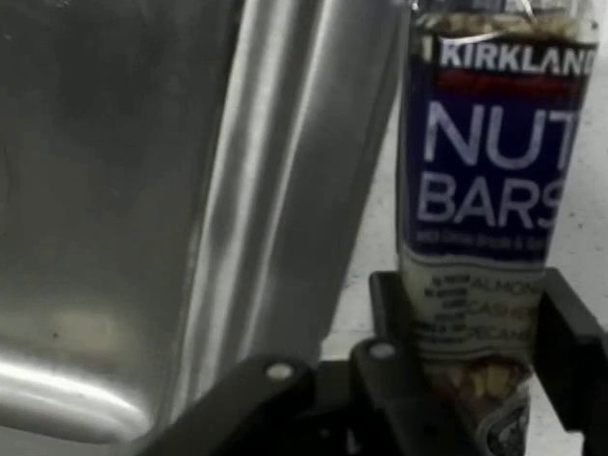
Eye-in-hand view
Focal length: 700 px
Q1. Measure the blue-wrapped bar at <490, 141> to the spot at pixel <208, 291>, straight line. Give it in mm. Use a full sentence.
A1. Between the blue-wrapped bar at <490, 141> and the spot at pixel <208, 291>, the distance is 146 mm.

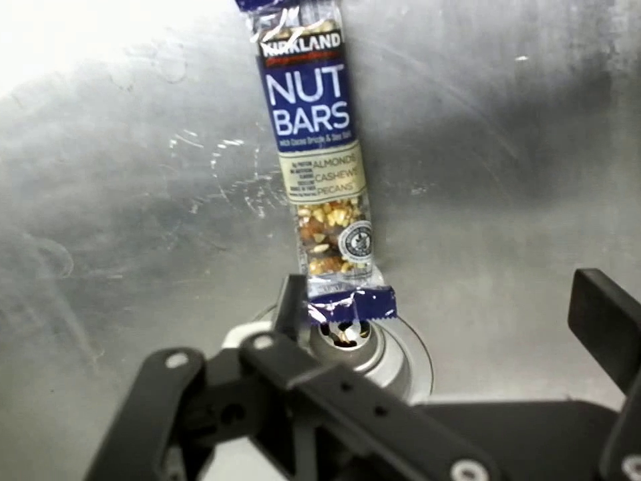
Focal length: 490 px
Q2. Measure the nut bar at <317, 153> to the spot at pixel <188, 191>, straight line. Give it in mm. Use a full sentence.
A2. Between the nut bar at <317, 153> and the spot at pixel <188, 191>, the distance is 74 mm.

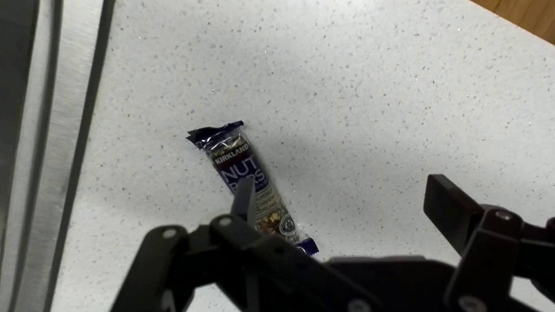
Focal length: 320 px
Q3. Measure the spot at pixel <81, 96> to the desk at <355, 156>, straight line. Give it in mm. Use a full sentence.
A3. Between the spot at pixel <81, 96> and the desk at <355, 156>, the distance is 236 mm.

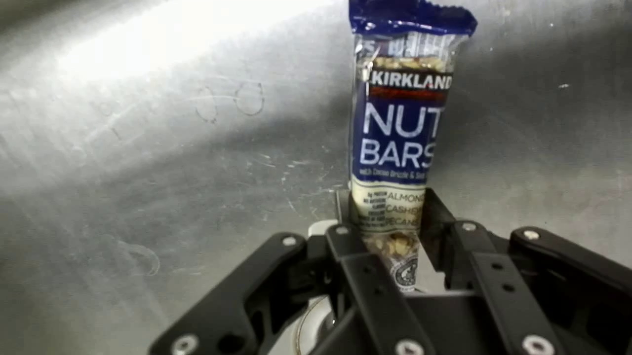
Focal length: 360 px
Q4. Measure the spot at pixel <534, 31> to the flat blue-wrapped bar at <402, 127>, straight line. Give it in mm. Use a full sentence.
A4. Between the spot at pixel <534, 31> and the flat blue-wrapped bar at <402, 127>, the distance is 85 mm.

